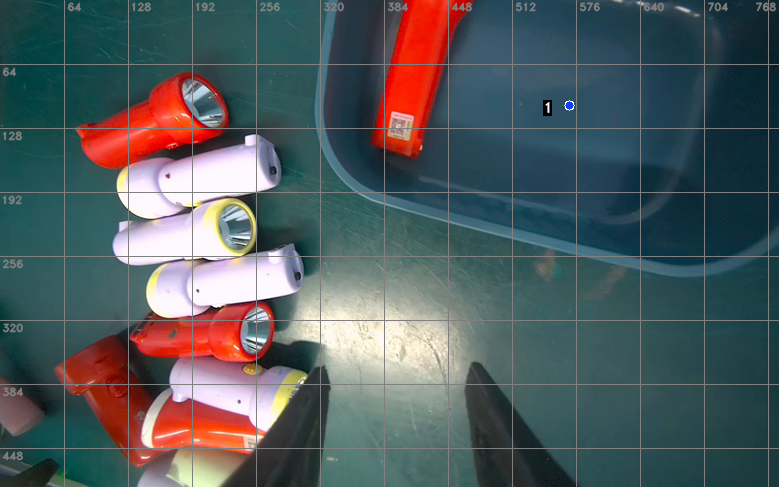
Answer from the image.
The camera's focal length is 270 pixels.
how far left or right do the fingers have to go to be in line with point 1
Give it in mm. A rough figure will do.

right 127 millimeters

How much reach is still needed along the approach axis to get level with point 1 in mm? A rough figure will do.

about 150 millimeters

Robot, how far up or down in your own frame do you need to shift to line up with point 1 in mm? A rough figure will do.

up 79 millimeters

